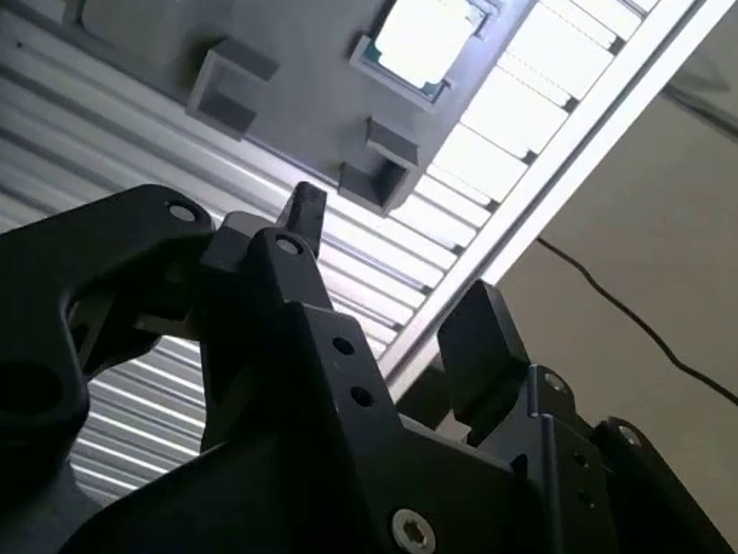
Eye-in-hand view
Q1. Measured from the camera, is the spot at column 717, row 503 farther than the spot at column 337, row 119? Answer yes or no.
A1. yes

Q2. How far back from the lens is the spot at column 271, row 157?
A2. Estimated at 364 millimeters.

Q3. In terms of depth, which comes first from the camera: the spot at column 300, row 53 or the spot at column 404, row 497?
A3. The spot at column 404, row 497 is in front.

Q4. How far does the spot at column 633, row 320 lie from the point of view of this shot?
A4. About 1320 millimeters.

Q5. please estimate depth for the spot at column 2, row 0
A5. About 314 millimeters from the camera.

